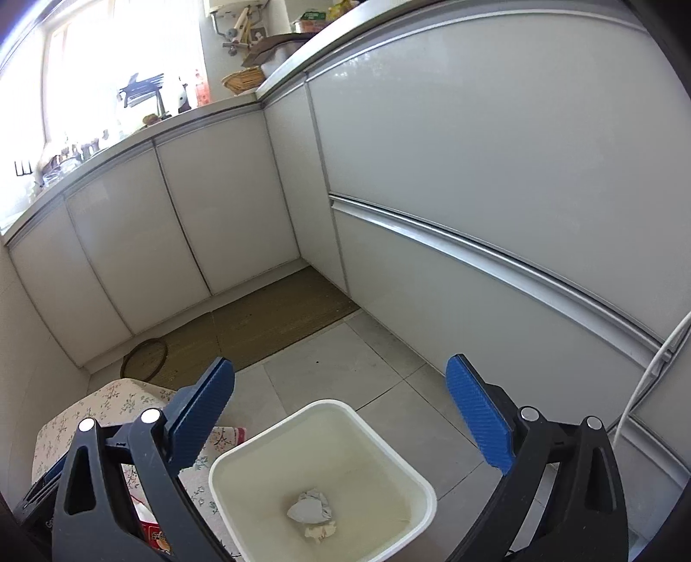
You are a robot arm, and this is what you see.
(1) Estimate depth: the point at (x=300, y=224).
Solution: 0.936 m.
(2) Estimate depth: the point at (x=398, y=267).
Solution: 0.513 m.
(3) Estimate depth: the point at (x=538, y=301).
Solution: 0.255 m.
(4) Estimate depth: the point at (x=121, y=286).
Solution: 0.738 m.
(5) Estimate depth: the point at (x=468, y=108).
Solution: 0.229 m.
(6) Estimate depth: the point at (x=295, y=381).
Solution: 0.688 m.
